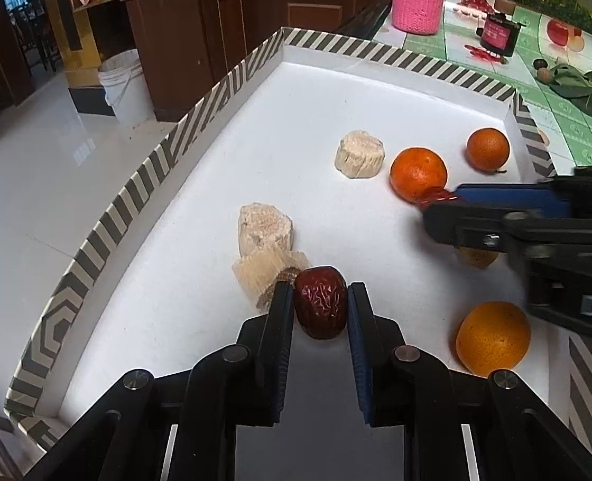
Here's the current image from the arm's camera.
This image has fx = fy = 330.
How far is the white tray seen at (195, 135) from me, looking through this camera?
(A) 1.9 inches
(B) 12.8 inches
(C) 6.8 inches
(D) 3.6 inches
C
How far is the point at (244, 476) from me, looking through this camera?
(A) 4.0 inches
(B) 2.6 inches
A
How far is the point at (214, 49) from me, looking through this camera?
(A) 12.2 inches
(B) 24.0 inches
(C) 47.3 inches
C
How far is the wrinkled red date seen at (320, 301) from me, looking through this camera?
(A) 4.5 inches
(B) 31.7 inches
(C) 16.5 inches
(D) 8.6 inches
A
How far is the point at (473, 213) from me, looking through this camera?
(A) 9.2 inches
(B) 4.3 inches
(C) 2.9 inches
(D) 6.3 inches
B
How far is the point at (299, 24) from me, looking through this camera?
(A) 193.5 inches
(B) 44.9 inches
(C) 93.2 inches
B
